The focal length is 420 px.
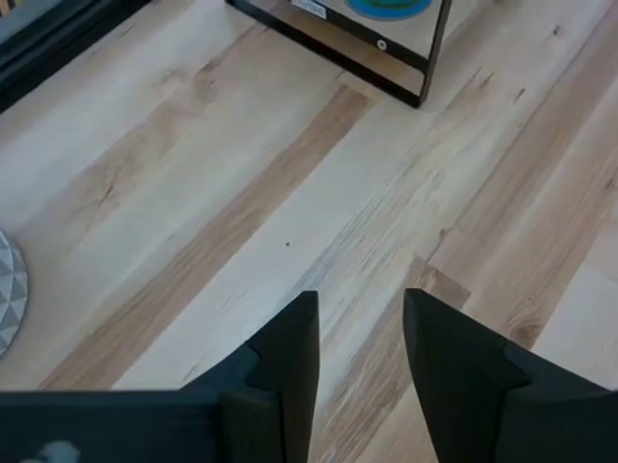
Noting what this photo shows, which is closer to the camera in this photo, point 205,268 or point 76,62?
point 205,268

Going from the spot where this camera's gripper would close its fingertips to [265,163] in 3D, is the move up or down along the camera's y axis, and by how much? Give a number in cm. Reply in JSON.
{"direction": "up", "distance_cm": 6.8}

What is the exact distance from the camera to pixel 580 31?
1.093ft

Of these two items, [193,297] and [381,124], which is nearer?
[193,297]

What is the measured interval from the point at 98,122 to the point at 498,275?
0.308 metres

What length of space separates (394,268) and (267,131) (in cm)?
13.8

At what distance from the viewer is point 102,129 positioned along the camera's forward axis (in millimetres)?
321

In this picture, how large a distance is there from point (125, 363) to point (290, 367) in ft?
0.711

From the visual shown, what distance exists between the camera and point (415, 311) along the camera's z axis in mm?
92

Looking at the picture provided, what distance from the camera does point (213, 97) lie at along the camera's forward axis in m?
0.327

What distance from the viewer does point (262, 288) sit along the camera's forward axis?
0.260 m

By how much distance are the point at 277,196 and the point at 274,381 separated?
23.1 centimetres

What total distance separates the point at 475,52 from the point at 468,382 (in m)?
0.330

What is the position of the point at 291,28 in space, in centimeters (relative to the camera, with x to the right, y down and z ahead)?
(-1.4, -16.9, 34.8)

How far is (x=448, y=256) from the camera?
10.25 inches

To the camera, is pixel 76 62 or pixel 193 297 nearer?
pixel 193 297

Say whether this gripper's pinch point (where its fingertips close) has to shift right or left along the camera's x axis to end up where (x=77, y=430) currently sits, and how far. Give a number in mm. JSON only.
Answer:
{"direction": "left", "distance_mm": 34}

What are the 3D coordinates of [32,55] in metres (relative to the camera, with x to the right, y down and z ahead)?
(-0.216, -0.138, 0.332)

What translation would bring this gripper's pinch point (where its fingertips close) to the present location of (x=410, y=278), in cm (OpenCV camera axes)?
(4.9, 0.9, 14.7)

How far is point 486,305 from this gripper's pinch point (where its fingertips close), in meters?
0.167

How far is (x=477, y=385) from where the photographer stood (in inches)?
2.53

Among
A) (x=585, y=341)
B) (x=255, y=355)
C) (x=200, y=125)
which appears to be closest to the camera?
(x=255, y=355)

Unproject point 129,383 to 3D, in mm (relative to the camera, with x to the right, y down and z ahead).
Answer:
(-103, 88, 241)

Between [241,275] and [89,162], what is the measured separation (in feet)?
0.487

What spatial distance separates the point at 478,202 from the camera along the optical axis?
0.901 feet

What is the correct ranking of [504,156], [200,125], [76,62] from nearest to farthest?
[504,156], [200,125], [76,62]

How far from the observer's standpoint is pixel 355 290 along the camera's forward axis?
0.255 meters
